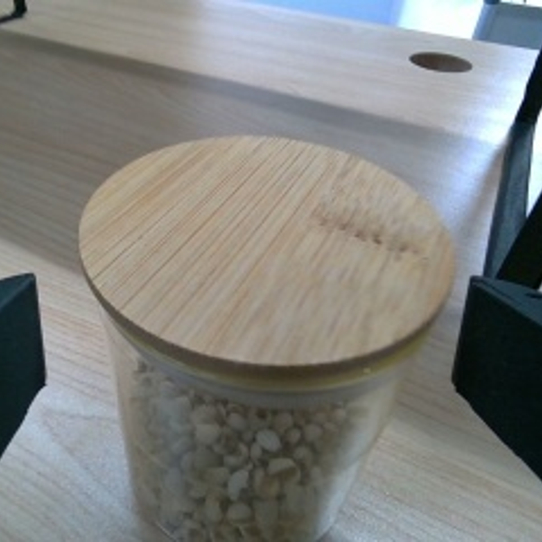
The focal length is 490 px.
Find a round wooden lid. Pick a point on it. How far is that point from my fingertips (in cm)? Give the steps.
Where the fingertips would meet: pixel (242, 298), depth: about 11.2 cm
Round wooden lid: pixel (267, 254), depth: about 8.4 cm
Ahead = object depth - fingertip depth = 8.4 - 11.2 = -2.8 cm
Right of the fingertips: about 0.2 cm
Down from the fingertips: about -0.9 cm
Distance = sqrt(ahead^2 + right^2 + down^2) = sqrt((-2.8)^2 + 0.2^2 + (-0.9)^2) = 2.9 cm
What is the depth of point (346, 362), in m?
0.07
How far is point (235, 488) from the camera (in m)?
0.10
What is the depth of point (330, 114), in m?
0.32
